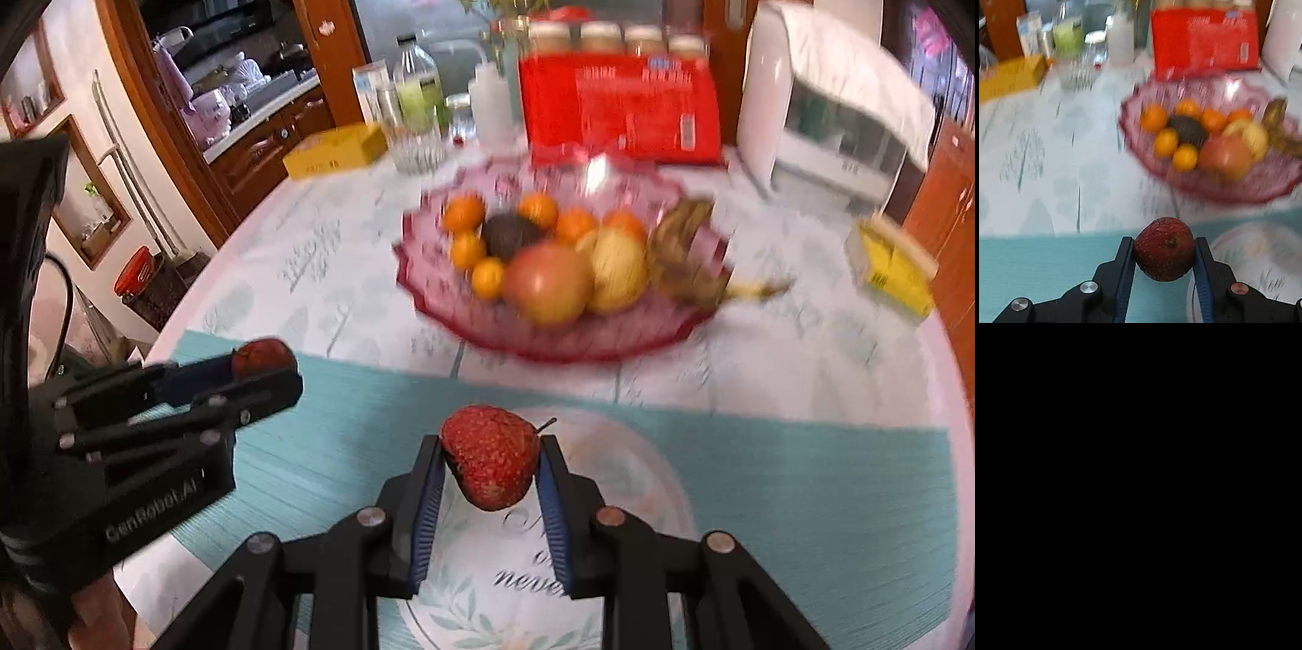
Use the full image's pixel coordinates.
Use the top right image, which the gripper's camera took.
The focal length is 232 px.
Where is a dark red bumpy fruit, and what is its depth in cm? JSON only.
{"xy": [1164, 249], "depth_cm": 10.3}
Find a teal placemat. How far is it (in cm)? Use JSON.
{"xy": [1011, 293], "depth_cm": 22.0}
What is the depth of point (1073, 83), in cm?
42.2
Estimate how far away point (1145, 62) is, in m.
0.511
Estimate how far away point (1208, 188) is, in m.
0.274
